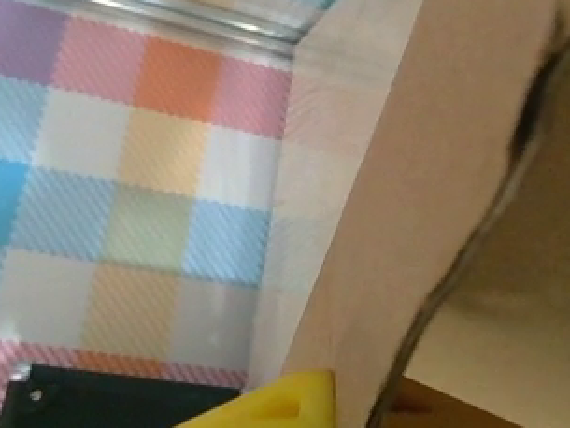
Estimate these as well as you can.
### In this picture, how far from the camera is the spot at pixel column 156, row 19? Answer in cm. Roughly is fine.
83 cm.

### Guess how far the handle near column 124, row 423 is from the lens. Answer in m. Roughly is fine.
0.63 m.

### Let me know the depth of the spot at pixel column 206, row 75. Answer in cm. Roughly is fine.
85 cm.

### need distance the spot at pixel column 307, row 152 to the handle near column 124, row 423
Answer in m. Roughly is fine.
0.28 m.

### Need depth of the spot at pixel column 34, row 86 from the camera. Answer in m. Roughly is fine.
0.79 m.

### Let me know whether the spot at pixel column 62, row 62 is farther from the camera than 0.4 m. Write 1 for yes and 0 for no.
1

